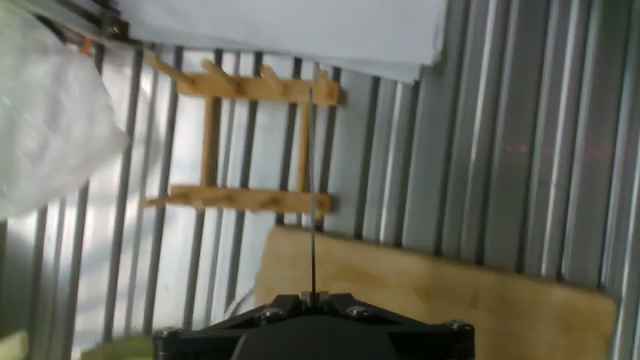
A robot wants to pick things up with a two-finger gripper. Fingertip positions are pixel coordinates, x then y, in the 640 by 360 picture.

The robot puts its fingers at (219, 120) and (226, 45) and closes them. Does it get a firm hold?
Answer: Yes

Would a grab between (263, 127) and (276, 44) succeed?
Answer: Yes

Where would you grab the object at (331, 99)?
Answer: [[233, 116], [236, 52]]

